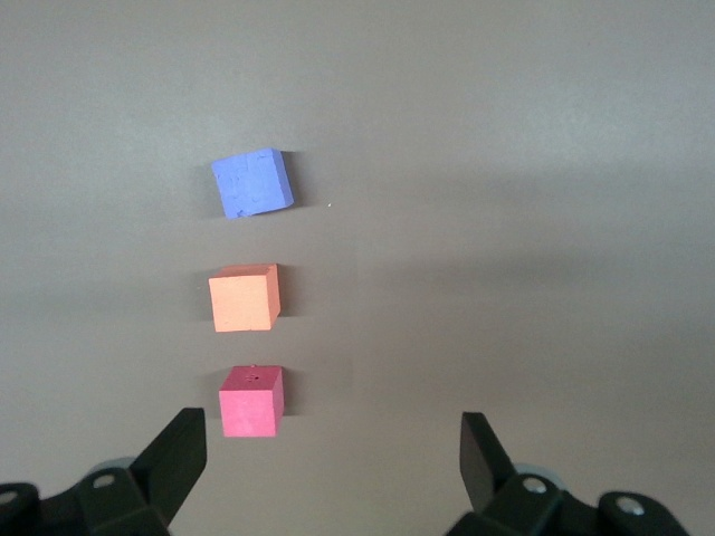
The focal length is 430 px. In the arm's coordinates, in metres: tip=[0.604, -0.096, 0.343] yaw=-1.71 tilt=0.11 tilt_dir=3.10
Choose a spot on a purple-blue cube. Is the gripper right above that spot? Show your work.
Purple-blue cube: at (254, 183)
Where the gripper would land: (348, 267)
Gap right in the image ≈ -0.090 m
Gap up in the image ≈ 0.099 m
Image right, in the arm's axes = (cos(yaw), sin(yaw)) = (cos(-1.71), sin(-1.71)) = (-0.139, -0.990)
Image up, in the arm's axes = (-sin(yaw), cos(yaw)) = (0.990, -0.139)
Move = gap right * image right + gap up * image up = -0.090 * (-0.139, -0.990) + 0.099 * (0.990, -0.139) = (0.111, 0.075) m
Target = tip + move = (0.604, -0.096) + (0.111, 0.075) = (0.715, -0.021) m
Distance to move = sqrt(0.111^2 + 0.075^2) = 0.134 m
Lined up (within 0.02 m)? 0.134 >= 0.02, so no
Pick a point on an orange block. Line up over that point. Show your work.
Orange block: at (244, 300)
Where the gripper would land: (348, 267)
Gap right in the image ≈ -0.108 m
Gap up in the image ≈ -0.021 m
Image right, in the arm's axes = (cos(yaw), sin(yaw)) = (cos(-1.71), sin(-1.71)) = (-0.139, -0.990)
Image up, in the arm's axes = (-sin(yaw), cos(yaw)) = (0.990, -0.139)
Move = gap right * image right + gap up * image up = -0.108 * (-0.139, -0.990) + (-0.021) * (0.990, -0.139) = (-0.006, 0.110) m
Target = tip + move = (0.604, -0.096) + (-0.006, 0.110) = (0.598, 0.014) m
Distance to move = sqrt((-0.006)^2 + 0.110^2) = 0.110 m
Lined up to begin with (within 0.02 m)? 0.110 >= 0.02, so no
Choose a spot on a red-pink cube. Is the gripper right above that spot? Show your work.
Red-pink cube: at (250, 402)
Where the gripper would land: (348, 267)
Gap right in the image ≈ -0.113 m
Gap up in the image ≈ -0.141 m
Image right, in the arm's axes = (cos(yaw), sin(yaw)) = (cos(-1.71), sin(-1.71)) = (-0.139, -0.990)
Image up, in the arm's axes = (-sin(yaw), cos(yaw)) = (0.990, -0.139)
Move = gap right * image right + gap up * image up = -0.113 * (-0.139, -0.990) + (-0.141) * (0.990, -0.139) = (-0.124, 0.131) m
Target = tip + move = (0.604, -0.096) + (-0.124, 0.131) = (0.480, 0.035) m
Distance to move = sqrt((-0.124)^2 + 0.131^2) = 0.180 m
Lined up (within 0.02 m)? 0.180 >= 0.02, so no
